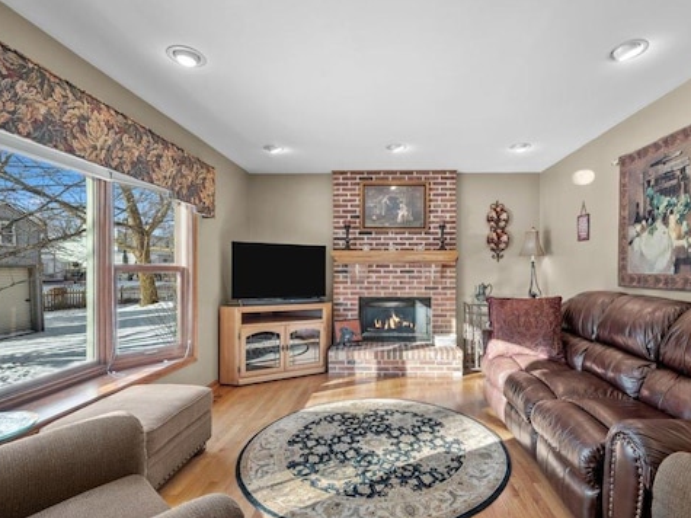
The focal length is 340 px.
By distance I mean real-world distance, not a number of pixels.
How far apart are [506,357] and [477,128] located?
1.92 m

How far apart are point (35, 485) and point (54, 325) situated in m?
1.32

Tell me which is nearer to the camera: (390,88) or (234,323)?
(390,88)

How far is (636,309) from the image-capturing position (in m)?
2.06

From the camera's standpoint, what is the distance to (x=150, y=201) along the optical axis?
2811 millimetres

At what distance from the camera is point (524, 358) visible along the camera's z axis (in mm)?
2467

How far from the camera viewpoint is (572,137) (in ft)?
9.51

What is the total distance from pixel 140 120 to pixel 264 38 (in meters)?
1.26

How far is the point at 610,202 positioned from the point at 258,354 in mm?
3620

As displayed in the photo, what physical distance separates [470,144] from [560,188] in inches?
49.3

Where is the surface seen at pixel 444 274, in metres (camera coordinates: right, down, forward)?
(1.23, 0.20, 3.99)

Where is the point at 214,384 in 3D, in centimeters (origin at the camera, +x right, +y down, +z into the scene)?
(-128, 127, 347)

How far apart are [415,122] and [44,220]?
99.5 inches

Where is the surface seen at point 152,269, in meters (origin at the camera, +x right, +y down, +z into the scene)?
(-1.50, 0.10, 2.83)

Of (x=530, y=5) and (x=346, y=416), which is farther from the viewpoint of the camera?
(x=346, y=416)

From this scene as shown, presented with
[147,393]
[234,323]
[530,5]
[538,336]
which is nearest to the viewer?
[530,5]

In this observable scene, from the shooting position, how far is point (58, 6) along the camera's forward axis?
1.70 metres

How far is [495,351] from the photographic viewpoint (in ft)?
8.80

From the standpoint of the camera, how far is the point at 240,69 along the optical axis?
2083 mm

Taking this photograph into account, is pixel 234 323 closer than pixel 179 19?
No

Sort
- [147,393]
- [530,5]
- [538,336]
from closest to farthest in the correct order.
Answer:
1. [530,5]
2. [147,393]
3. [538,336]

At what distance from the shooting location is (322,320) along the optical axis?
12.7ft

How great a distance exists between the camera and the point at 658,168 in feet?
7.14
